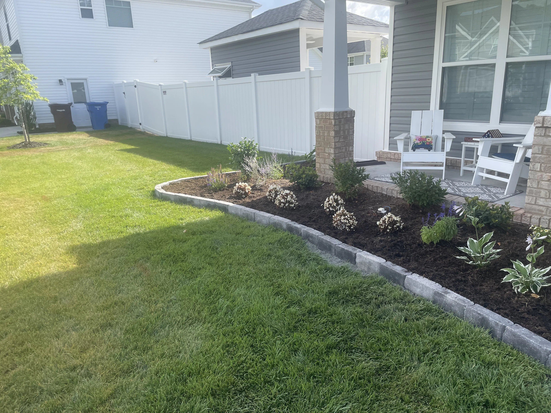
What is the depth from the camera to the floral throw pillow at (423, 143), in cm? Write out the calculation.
Edges: (411, 145), (433, 145)
Physical size parallel to the image plane ≈ 32.2 cm
Apparent size = 433 − 411 = 22 px
Focal length ≈ 380 px
Depth = focal length × physical size / apparent size = 380 × 32.2 / 22 = 556.2 cm
